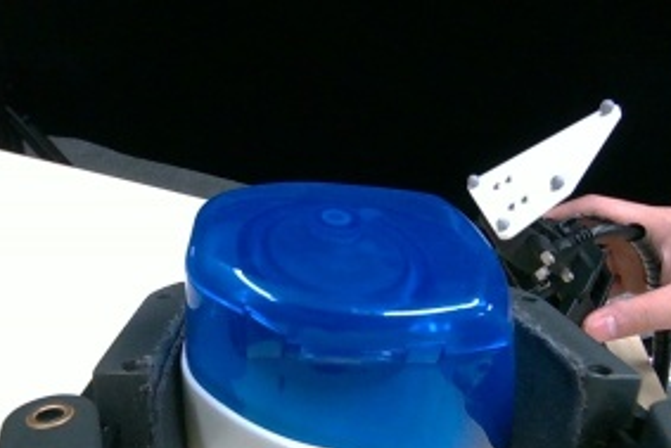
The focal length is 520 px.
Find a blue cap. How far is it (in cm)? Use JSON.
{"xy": [352, 325], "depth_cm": 6.7}
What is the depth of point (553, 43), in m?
0.916
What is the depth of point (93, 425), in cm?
6.5
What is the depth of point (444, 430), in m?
0.074
